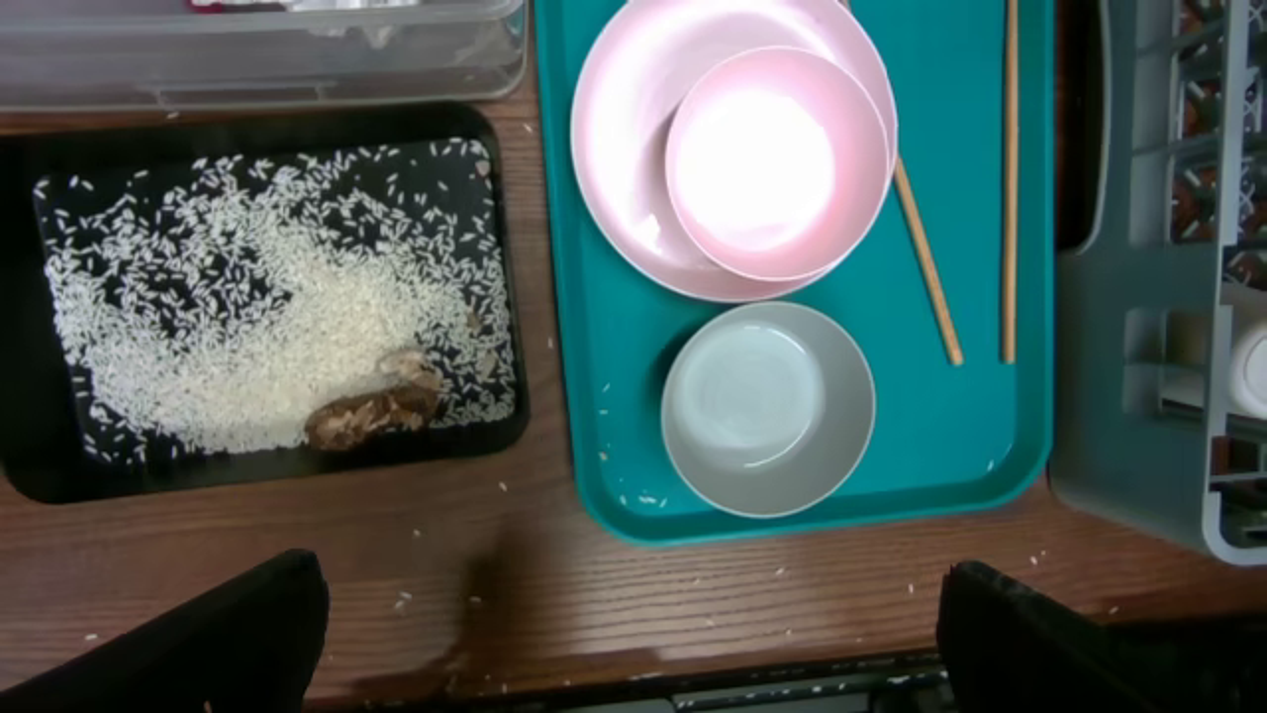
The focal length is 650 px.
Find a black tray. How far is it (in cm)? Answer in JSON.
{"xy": [58, 454], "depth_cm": 36.1}
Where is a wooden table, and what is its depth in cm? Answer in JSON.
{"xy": [495, 575], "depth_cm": 39.9}
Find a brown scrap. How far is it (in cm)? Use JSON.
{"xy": [373, 412], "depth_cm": 36.5}
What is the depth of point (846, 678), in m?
0.417
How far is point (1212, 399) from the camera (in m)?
0.318
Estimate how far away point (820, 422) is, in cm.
38.8
